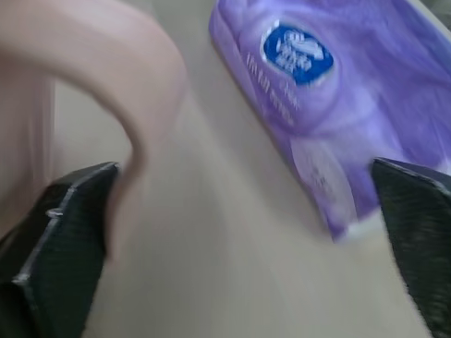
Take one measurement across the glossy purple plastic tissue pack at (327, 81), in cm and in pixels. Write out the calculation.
Actual size ≈ 9.6 cm
Edge pixels: (262, 122), (428, 19)
Size in the image = √((428 − 262)² + (122 − 19)²) = 195 px
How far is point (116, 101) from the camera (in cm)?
6.0
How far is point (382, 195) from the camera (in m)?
0.094
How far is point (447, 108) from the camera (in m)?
0.161
